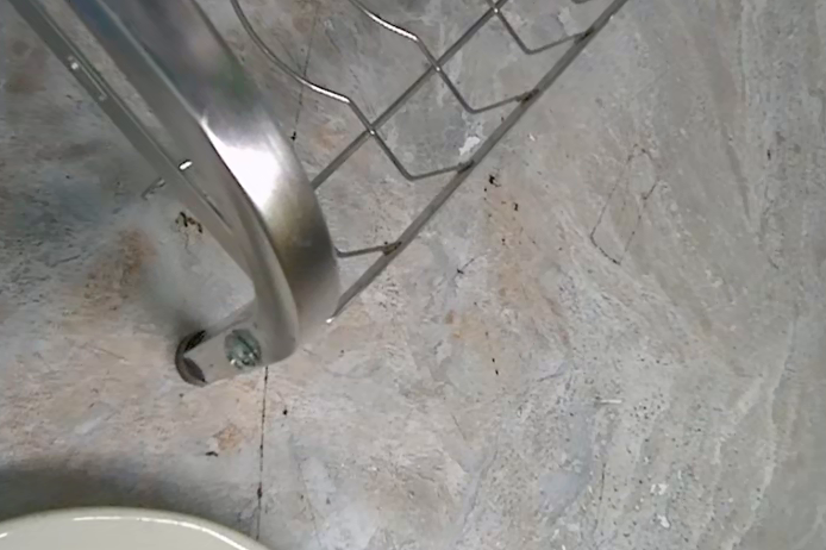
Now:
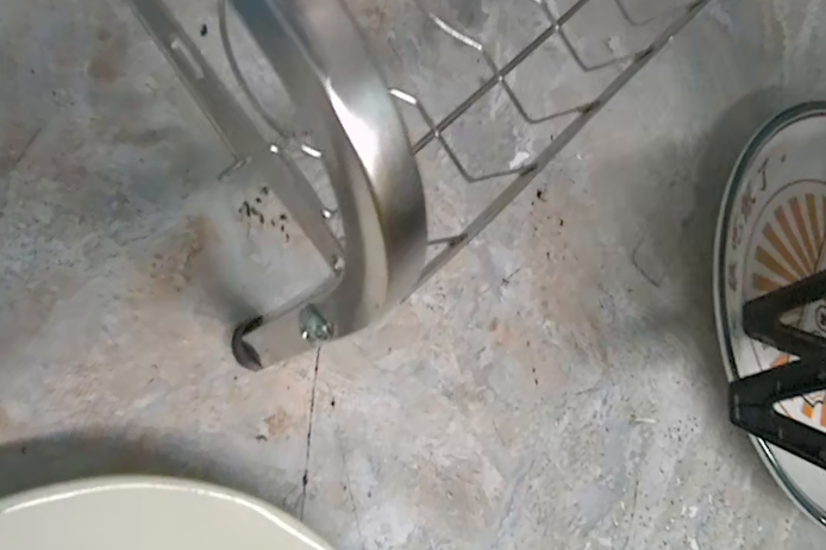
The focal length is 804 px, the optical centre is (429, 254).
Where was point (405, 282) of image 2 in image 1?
[322, 304]
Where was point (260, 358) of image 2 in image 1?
[204, 374]
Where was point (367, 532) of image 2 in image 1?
[327, 540]
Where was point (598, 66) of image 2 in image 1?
[542, 46]
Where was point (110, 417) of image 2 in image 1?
[50, 446]
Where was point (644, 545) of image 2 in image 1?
[614, 527]
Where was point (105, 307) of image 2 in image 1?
[38, 334]
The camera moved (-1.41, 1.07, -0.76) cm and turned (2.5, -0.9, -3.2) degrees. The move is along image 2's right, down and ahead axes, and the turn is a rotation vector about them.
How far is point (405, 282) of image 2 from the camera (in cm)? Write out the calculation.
In image 1: (322, 304)
Lens distortion: small
With the camera's turn undone = (322, 304) rotated by (-2.5, 0.9, 3.2) degrees = (331, 333)
Disparity in x = 331 - 405 = -74 px
Pixels from centre = 331 - 429 = -98 px
Depth = (focal length * move right - pixels from centre * move ahead) / disparity = (804 * (-1.41) - (-98) * (-0.76)) / (-74) = (-1133.64 - 74.48) / (-74) = -1208.12 / (-74) = 16.3 cm
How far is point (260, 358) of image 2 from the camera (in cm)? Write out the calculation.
In image 1: (204, 374)
Lens distortion: small, but non-square pixels can throw off triangulation
Estimated depth ≈ 25.5 cm
